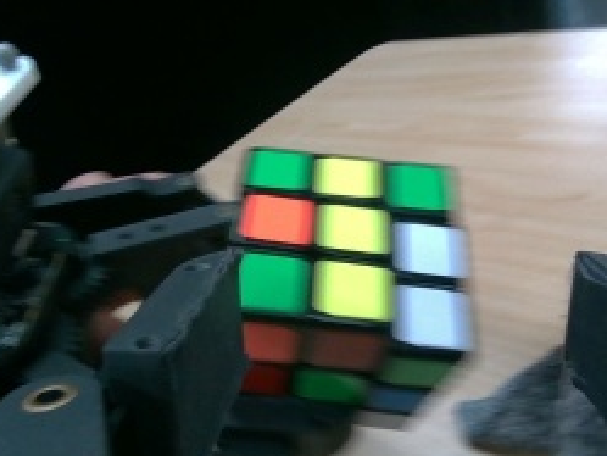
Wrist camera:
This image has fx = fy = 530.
**Question:** Along the viewing direction, how far away is the spot at (x=432, y=337) in mm? No need to be exact.
**Answer:** The depth is 111 mm.

**Question:** In this photo, does the spot at (x=581, y=69) lie less than 300 mm from the point the shot was taken from?
**Answer:** No

**Question:** what is distance of the spot at (x=544, y=154) to the camera
Measure in mm. No need to be exact.
**Answer:** Maybe 341 mm.

